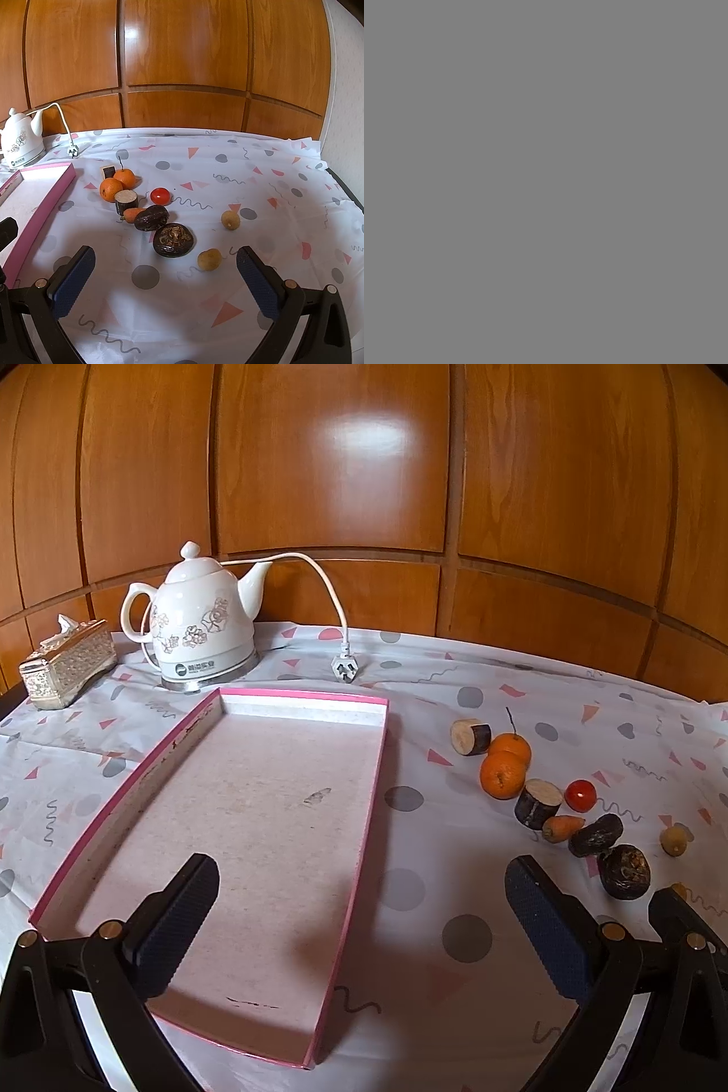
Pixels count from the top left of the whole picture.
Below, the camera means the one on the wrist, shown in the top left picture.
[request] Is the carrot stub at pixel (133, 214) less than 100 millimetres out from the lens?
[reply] no
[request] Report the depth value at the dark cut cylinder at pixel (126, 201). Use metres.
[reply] 0.234 metres
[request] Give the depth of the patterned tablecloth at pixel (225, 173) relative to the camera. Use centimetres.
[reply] 36.3 centimetres
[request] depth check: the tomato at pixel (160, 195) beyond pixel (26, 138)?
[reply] no
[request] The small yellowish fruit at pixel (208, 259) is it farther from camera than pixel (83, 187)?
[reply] no
